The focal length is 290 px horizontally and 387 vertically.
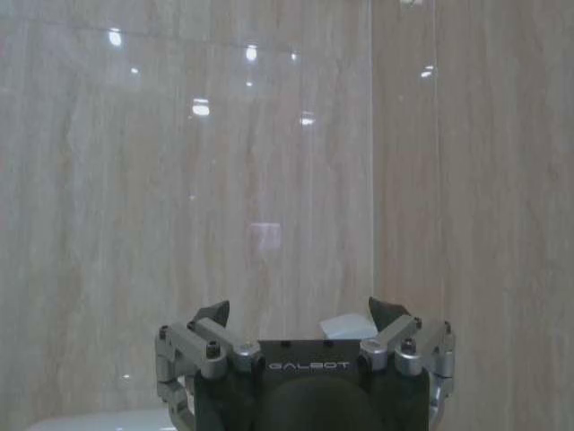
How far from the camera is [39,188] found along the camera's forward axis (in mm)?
637

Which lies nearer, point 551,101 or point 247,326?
point 551,101

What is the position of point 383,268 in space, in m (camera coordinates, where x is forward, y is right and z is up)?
(0.694, 0.218, -0.086)

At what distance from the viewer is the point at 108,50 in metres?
0.69

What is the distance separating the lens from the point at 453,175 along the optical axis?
473 millimetres

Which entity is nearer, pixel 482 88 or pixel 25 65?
pixel 482 88

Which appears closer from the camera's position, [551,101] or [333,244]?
[551,101]

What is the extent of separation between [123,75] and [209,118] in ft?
0.69

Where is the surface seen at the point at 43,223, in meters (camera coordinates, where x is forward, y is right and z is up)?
(0.632, -0.540, -0.006)

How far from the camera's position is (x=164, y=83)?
0.70 meters

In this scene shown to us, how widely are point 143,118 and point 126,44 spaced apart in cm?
14.2

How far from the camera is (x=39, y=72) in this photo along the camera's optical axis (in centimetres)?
65.7

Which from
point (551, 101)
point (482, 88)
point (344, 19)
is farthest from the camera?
point (344, 19)

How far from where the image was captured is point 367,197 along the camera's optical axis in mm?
768

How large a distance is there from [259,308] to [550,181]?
548 millimetres

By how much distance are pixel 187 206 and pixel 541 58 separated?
648 mm

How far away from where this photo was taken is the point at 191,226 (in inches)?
27.01

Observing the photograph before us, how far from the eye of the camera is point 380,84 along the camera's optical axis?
0.74 m

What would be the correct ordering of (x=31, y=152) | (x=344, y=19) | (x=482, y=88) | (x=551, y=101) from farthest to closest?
(x=344, y=19), (x=31, y=152), (x=482, y=88), (x=551, y=101)

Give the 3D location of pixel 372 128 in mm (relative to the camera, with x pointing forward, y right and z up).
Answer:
(783, 217, 182)

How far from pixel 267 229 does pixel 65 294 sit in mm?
452

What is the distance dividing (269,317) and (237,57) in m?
0.49

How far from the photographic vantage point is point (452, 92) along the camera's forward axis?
1.587ft
